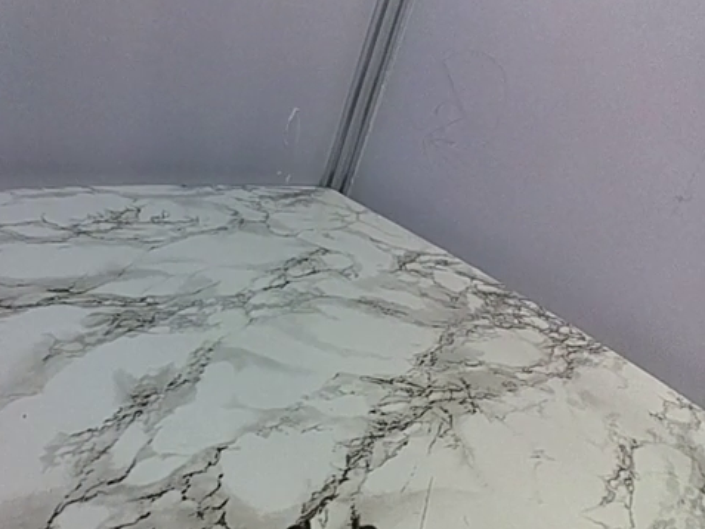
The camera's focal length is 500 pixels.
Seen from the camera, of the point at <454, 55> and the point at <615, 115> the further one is the point at <454, 55>.
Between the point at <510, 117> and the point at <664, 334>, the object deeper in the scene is the point at <510, 117>.
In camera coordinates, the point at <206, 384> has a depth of 23.9 cm.
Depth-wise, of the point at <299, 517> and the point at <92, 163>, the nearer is the point at <299, 517>.
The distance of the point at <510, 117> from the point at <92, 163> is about 48.0 cm.
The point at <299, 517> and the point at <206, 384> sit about 8.8 cm from each other.
